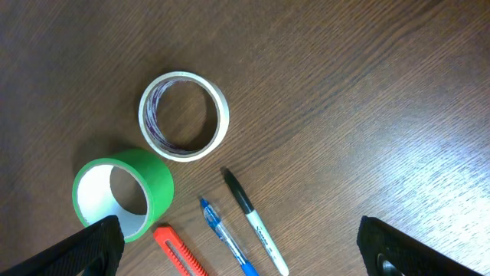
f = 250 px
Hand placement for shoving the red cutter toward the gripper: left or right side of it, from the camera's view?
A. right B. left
B
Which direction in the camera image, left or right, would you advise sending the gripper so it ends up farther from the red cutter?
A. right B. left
A
